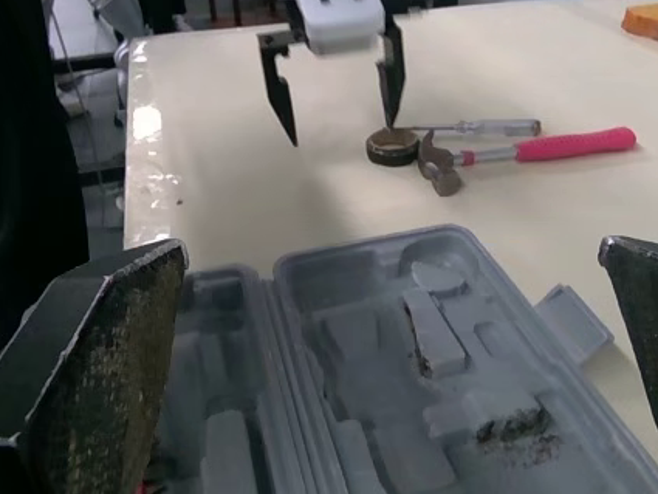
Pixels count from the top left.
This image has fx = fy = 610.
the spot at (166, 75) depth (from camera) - 66.5 cm.
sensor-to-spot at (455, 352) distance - 28.5 cm.
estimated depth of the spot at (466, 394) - 26.7 cm.
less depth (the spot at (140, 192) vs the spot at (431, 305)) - The spot at (431, 305).
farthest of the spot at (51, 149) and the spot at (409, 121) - The spot at (51, 149).
